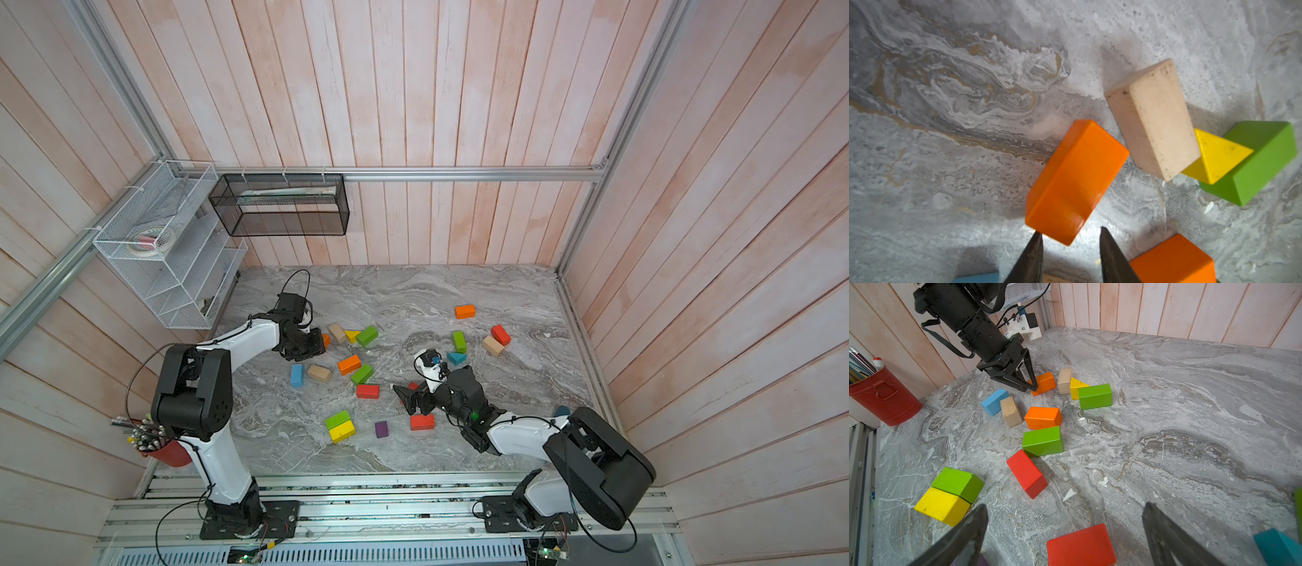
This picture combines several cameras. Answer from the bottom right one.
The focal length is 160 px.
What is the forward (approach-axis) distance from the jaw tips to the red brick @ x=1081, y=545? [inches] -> 0.8 inches
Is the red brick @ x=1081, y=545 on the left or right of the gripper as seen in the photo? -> right
